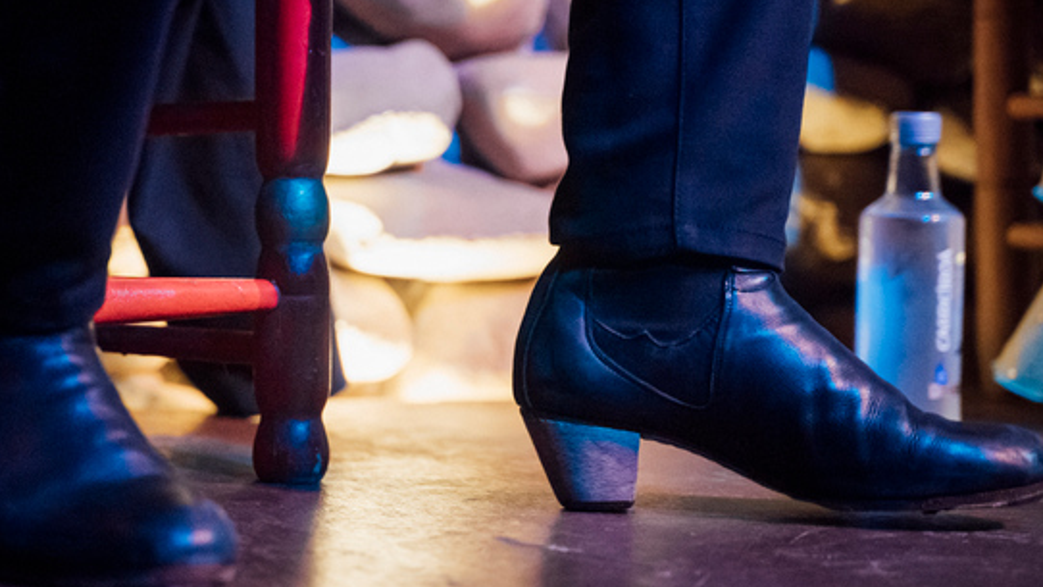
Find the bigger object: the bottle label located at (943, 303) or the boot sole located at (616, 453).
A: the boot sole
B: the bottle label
A
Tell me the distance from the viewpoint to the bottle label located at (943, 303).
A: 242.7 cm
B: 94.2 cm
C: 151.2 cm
C
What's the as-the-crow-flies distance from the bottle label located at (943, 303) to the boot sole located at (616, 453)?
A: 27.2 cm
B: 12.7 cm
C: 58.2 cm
C
